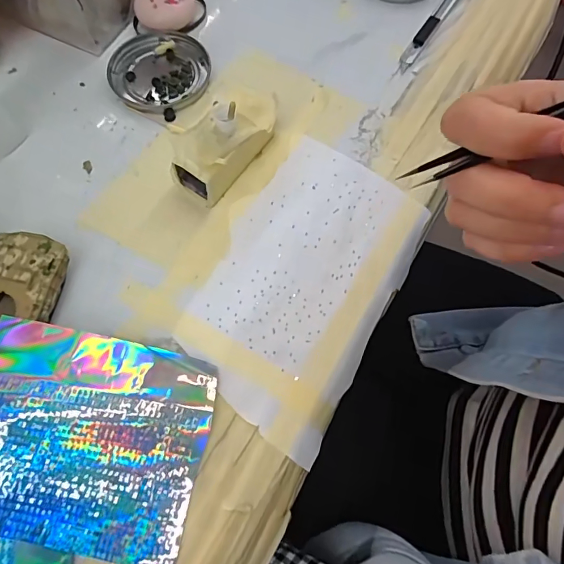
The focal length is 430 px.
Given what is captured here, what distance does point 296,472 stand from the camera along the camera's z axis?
245mm

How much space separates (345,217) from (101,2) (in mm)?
260

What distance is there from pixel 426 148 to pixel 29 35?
338 millimetres

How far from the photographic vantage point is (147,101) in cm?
31.8

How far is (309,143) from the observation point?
0.312m

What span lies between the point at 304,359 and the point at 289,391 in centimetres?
2.0

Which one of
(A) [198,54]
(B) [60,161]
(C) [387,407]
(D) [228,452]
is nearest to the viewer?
(D) [228,452]

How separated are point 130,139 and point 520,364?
1.004ft

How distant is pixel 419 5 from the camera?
1.217ft

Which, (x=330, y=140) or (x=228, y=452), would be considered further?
(x=330, y=140)

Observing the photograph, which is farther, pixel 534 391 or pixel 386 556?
pixel 386 556

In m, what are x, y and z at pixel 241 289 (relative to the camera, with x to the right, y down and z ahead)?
(-0.026, 0.004, 0.273)

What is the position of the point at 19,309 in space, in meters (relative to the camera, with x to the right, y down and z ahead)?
(-0.149, 0.015, 0.236)

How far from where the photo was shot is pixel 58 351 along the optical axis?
0.763 feet

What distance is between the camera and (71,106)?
31.2 cm

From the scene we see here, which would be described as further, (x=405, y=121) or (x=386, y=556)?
(x=405, y=121)

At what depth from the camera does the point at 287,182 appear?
0.299 m

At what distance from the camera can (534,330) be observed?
30.0 cm

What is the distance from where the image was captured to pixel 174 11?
1.072 ft

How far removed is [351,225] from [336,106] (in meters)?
0.104

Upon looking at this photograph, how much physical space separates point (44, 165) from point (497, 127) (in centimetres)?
28.6

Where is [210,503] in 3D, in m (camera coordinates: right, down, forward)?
(-0.037, 0.111, 0.227)

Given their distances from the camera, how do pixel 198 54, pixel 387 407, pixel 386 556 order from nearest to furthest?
pixel 386 556, pixel 198 54, pixel 387 407
